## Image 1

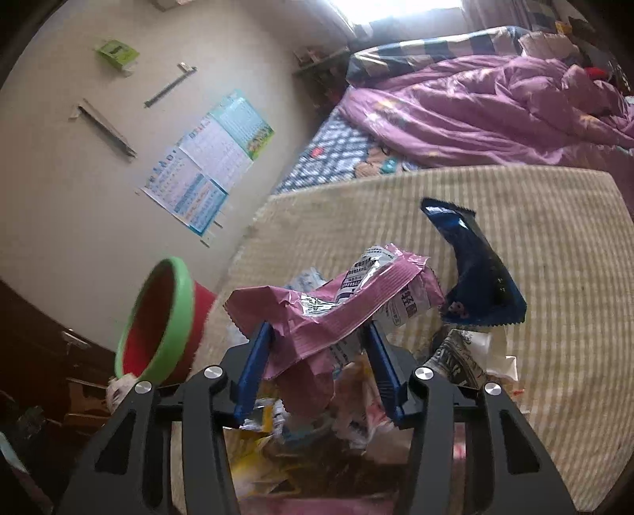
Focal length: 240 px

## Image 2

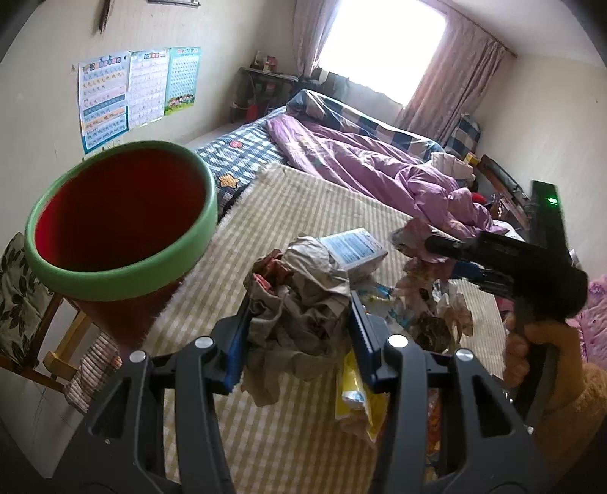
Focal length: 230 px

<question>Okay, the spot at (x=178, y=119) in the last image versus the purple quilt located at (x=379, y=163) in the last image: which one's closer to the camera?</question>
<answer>purple quilt located at (x=379, y=163) in the last image</answer>
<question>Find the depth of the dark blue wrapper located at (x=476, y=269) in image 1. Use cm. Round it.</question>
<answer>13</answer>
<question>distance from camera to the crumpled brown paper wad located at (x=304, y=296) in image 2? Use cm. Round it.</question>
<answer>11</answer>
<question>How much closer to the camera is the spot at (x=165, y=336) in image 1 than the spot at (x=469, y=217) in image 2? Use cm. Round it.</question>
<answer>83</answer>
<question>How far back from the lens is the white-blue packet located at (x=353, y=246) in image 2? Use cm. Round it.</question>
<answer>27</answer>
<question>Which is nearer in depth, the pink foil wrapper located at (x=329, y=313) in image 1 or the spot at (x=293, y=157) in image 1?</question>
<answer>pink foil wrapper located at (x=329, y=313) in image 1</answer>
